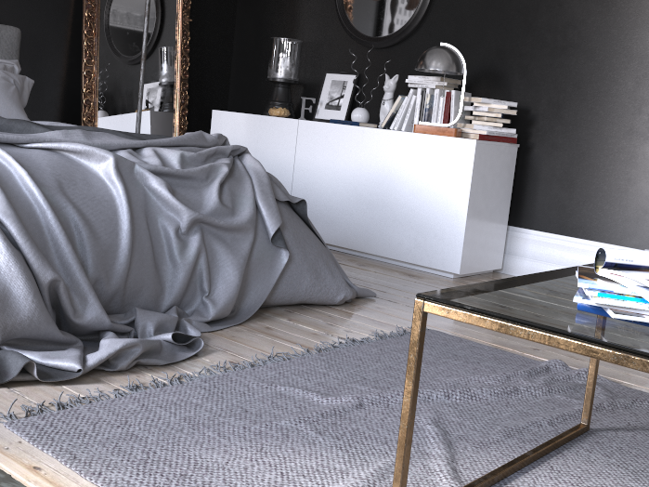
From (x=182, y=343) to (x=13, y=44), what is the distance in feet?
11.2

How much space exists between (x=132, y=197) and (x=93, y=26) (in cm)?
314

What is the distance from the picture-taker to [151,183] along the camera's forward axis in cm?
344

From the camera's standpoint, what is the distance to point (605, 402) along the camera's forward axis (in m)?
2.92

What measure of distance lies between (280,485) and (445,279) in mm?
3225

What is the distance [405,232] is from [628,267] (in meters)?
3.61

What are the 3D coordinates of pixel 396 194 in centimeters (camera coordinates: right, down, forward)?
(48, -32, 539)

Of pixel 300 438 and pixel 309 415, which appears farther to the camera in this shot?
pixel 309 415

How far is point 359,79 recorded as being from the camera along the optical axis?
6360mm

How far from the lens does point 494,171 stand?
5223 mm

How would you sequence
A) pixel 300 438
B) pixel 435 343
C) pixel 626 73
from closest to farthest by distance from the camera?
pixel 300 438 < pixel 435 343 < pixel 626 73

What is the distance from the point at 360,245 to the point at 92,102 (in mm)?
2279

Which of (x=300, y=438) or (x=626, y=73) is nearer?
(x=300, y=438)

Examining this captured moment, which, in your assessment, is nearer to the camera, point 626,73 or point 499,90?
point 626,73

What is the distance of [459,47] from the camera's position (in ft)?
18.9

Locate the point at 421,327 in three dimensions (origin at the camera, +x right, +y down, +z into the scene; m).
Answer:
(0.21, 0.18, 1.77)

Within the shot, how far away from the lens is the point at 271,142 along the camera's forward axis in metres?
6.09

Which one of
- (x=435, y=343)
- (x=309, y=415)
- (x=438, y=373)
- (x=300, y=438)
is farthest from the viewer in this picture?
(x=435, y=343)

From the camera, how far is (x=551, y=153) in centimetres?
537

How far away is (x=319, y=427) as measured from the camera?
8.11 ft

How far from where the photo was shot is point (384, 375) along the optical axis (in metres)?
3.03

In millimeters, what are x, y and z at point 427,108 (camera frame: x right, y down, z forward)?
(697, -913, 5523)

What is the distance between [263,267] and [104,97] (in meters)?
3.03
